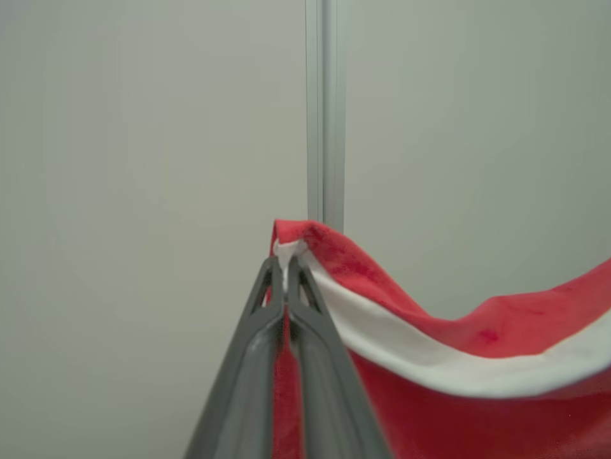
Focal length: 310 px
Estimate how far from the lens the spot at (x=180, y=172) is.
roughly 41.3 centimeters
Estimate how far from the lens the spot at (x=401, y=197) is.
roughly 57.1 centimeters
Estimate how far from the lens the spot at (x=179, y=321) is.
roughly 43.2 centimeters
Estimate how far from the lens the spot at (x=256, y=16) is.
roughly 42.3 centimeters
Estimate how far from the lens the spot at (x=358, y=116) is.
roughly 52.0 centimeters
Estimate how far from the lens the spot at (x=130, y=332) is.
roughly 40.1 centimeters
